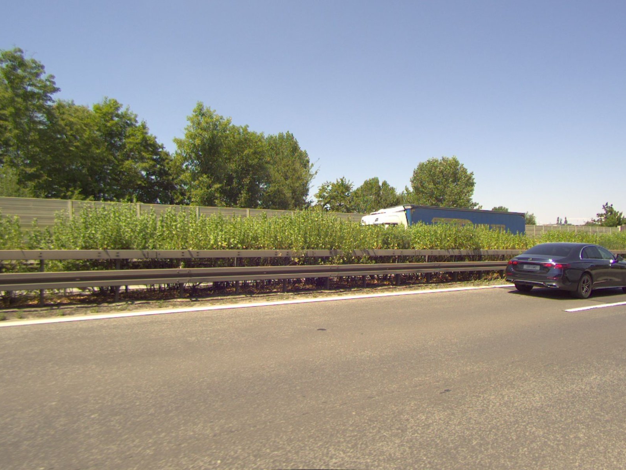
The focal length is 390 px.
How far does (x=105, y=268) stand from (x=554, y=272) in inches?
419

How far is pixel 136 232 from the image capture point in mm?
8709

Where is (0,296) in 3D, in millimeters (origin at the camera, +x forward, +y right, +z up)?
(8366, -6717, -1268)

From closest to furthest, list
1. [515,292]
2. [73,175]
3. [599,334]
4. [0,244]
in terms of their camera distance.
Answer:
1. [599,334]
2. [0,244]
3. [515,292]
4. [73,175]

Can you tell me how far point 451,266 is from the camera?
13.0m

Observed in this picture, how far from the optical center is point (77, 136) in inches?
1211

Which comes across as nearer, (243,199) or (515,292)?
(515,292)

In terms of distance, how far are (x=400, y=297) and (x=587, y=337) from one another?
4.07 meters

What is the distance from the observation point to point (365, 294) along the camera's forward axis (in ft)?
32.0

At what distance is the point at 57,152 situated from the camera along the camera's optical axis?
30883 millimetres

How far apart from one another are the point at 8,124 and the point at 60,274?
1110 inches

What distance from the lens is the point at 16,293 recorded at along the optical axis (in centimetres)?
810

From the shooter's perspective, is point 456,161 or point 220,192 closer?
point 220,192

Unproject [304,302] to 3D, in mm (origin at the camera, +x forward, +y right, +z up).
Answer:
(8528, -190, -1441)

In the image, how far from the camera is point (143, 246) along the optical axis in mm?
8789

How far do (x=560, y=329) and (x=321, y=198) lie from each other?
122 feet

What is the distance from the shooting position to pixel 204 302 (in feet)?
27.2

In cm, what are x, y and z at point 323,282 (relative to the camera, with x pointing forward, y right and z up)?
(1094, 31, -129)

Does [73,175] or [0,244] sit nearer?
[0,244]

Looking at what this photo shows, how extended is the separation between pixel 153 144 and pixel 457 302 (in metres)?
35.0

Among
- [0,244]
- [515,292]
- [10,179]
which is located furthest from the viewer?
[10,179]

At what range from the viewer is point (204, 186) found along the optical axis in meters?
33.1

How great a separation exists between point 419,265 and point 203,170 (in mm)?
26310
